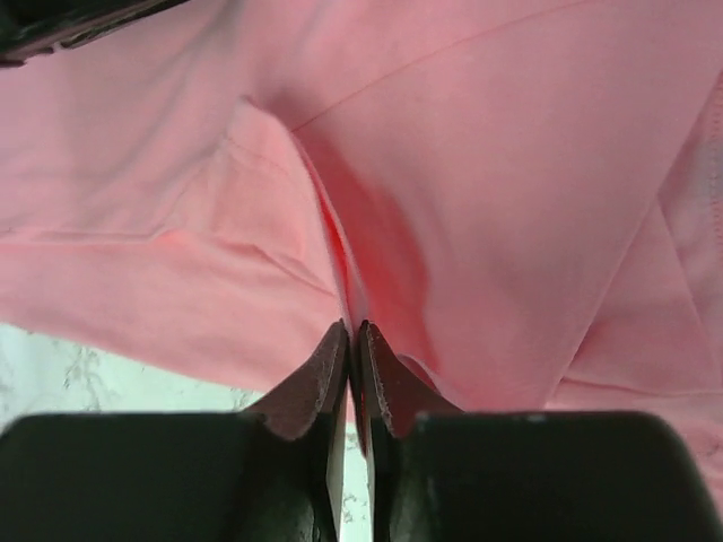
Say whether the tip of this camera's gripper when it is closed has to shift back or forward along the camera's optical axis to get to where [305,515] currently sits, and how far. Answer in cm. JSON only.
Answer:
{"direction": "back", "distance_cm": 8.4}

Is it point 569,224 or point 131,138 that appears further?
point 131,138

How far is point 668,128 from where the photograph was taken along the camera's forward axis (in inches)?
4.98

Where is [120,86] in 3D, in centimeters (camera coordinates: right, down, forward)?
(-12.4, -9.6, 22.6)

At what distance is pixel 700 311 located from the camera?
134mm

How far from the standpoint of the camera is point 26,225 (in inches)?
12.40

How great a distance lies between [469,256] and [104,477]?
0.14 m

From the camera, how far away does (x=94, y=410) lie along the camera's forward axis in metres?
0.34

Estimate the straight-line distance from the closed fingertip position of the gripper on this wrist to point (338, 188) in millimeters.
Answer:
60

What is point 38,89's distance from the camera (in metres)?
0.26

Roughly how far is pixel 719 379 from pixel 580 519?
0.15m

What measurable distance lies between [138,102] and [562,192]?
8.06 inches

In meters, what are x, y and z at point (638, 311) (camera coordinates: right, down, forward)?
(0.090, 0.013, 0.142)

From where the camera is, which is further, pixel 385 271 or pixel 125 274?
pixel 125 274

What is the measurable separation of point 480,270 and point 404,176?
4.4 centimetres

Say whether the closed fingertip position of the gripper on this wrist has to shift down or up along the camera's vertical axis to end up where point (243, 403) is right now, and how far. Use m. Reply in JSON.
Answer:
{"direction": "down", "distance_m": 0.054}

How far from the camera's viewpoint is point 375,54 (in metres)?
0.16

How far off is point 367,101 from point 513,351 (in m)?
0.11

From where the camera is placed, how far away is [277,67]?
0.18 meters

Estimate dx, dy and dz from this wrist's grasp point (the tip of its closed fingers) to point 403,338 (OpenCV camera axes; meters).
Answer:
(0.020, 0.006, 0.027)

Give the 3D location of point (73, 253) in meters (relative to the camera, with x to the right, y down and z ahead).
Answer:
(-0.192, -0.012, 0.294)

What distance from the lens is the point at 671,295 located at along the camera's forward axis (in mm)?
136

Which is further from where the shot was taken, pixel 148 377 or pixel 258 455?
pixel 148 377

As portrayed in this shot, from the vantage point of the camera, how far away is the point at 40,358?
1.185 feet

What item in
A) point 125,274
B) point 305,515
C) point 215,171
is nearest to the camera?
point 305,515

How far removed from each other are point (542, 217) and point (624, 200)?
0.02 m

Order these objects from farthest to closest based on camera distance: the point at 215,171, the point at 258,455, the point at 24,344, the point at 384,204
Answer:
the point at 24,344, the point at 215,171, the point at 384,204, the point at 258,455
